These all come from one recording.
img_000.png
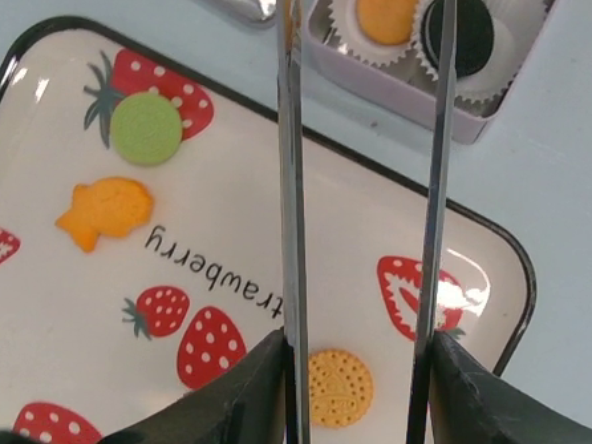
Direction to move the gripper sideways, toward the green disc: left.
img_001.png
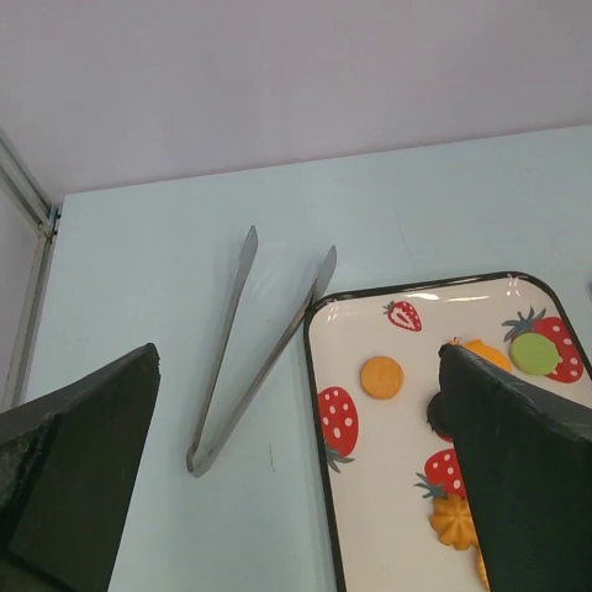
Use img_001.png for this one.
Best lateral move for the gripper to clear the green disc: left.
